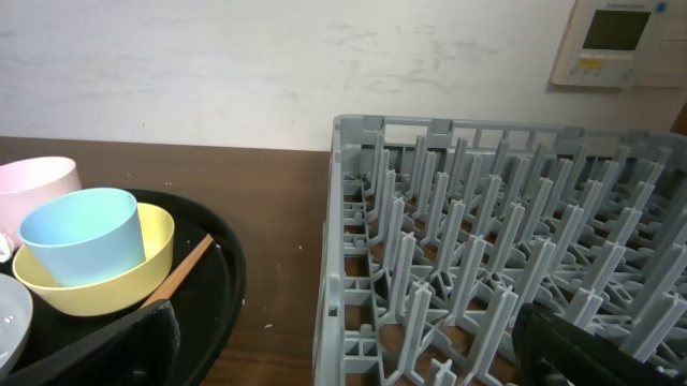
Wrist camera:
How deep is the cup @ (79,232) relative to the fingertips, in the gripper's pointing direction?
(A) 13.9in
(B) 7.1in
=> B
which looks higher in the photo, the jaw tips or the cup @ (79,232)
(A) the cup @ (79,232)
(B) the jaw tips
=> A
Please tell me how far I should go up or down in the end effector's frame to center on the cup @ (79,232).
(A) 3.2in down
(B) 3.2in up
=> A
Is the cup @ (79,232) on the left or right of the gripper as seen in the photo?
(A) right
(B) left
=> B
